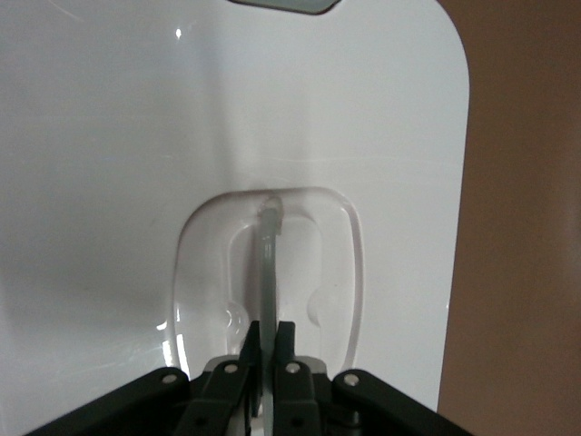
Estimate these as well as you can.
> Is a glossy lid in the frame?
Yep
> How distant is pixel (388, 138) from pixel (345, 187) in centimetres? A rough figure will do.
4
> What depth would a depth sensor at the camera report for pixel (127, 98) in centimetres? A rough figure will do.
16
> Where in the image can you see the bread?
No bread visible
